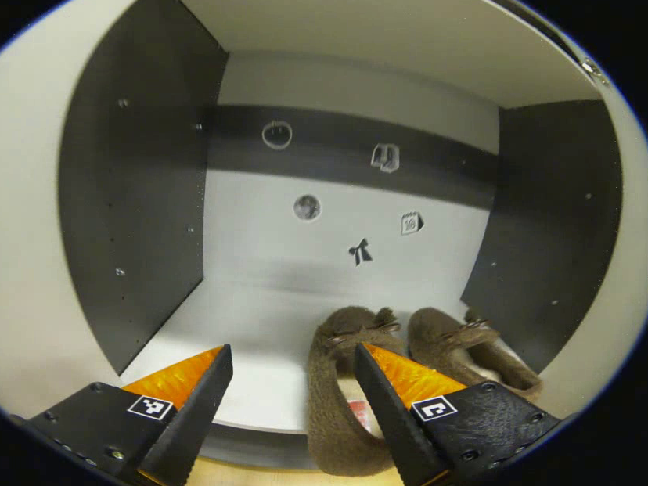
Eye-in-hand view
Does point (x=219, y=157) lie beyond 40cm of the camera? nope
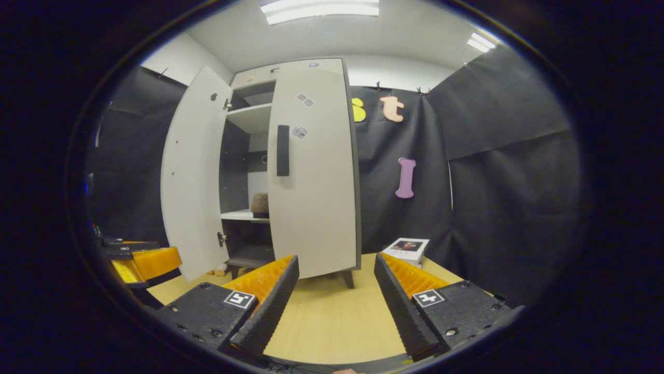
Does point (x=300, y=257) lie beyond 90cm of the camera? nope
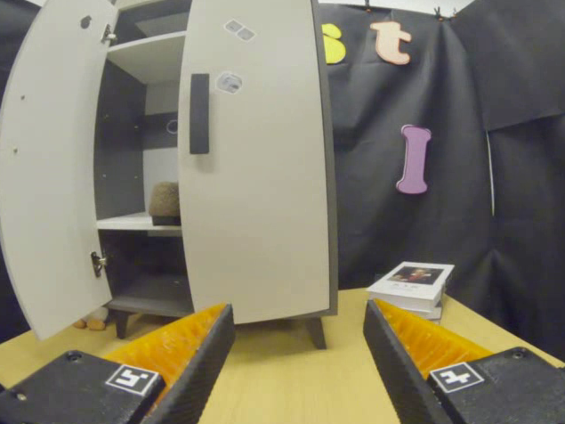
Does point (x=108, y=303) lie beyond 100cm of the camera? nope
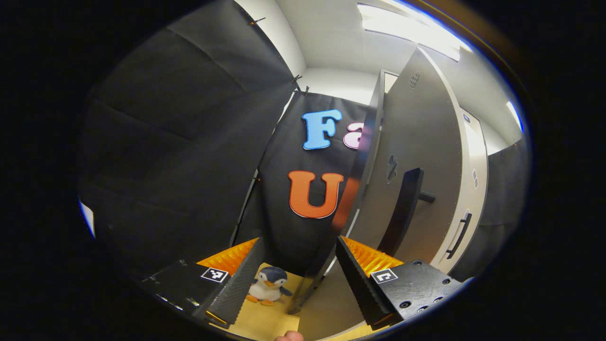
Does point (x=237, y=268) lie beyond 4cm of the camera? yep
